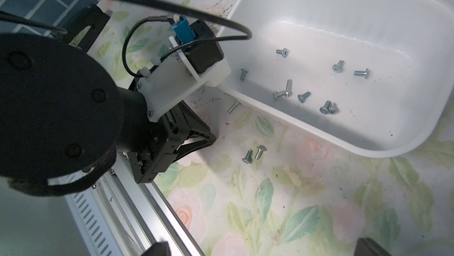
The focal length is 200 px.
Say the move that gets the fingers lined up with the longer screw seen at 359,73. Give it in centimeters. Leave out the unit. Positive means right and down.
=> 12.9, -3.9
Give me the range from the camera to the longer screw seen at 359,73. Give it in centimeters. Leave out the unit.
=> 25.3
